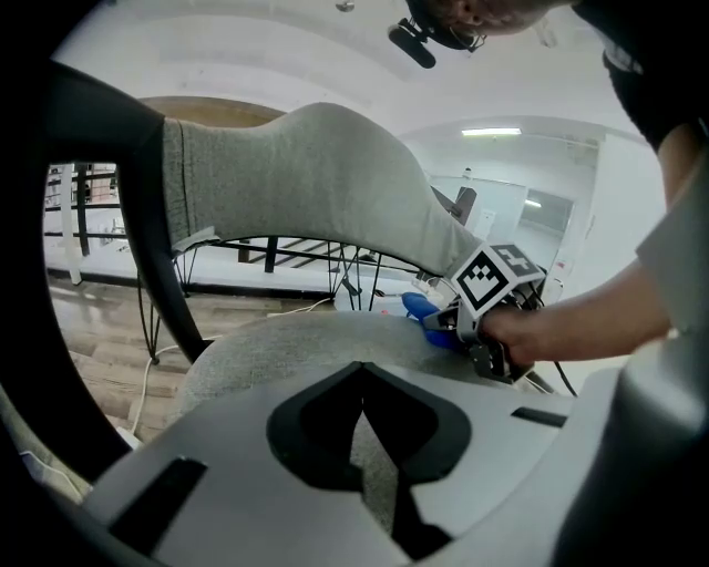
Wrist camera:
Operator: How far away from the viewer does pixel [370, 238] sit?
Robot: Approximately 34.0 centimetres.
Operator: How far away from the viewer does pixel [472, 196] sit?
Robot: Approximately 146.3 centimetres.
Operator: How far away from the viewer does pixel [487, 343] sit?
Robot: Approximately 16.9 centimetres.
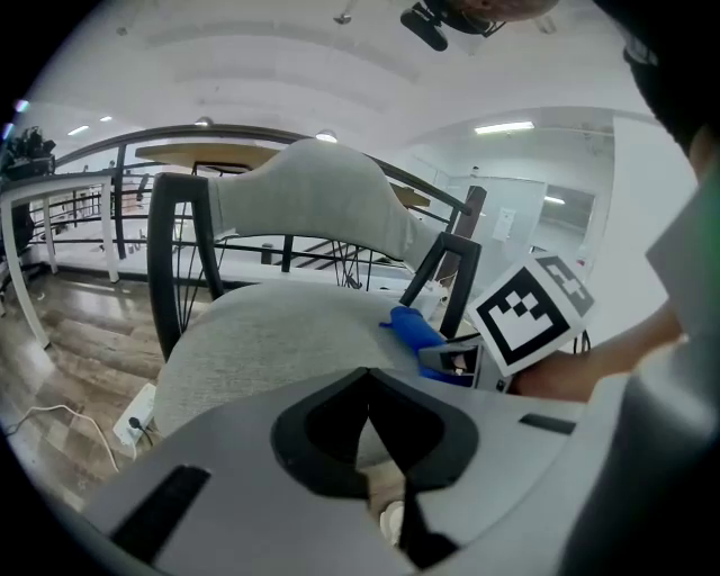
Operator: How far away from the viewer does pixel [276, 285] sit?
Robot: Approximately 33.5 centimetres.
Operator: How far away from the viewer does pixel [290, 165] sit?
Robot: Approximately 33.3 centimetres.
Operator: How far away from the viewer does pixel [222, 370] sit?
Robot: Approximately 13.2 centimetres.
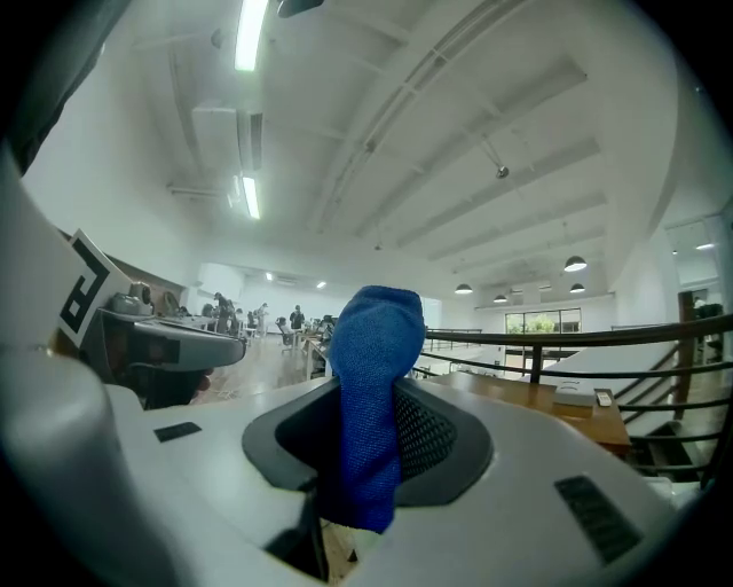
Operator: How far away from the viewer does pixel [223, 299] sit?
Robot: Approximately 355.7 centimetres.
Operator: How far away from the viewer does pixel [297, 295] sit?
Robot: Approximately 443.7 centimetres.
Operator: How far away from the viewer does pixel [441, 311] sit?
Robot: Approximately 556.6 centimetres.
